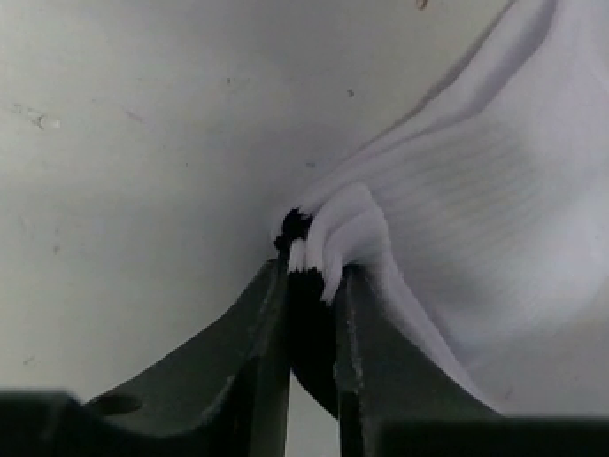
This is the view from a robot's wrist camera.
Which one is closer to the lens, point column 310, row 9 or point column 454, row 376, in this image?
It's point column 310, row 9.
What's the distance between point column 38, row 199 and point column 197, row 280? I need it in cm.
Straight line: 3.7 centimeters.
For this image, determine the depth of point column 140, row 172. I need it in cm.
It's 13.7 centimeters away.
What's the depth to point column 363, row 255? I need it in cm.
Around 15.3 centimeters.
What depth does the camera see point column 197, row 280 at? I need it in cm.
It's about 15.4 centimeters away.
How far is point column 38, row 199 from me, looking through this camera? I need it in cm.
Estimated at 13.4 centimeters.
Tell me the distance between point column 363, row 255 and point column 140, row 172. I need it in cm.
Somewhere around 5.1 centimeters.
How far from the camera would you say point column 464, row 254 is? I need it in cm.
Close to 16.3 centimeters.
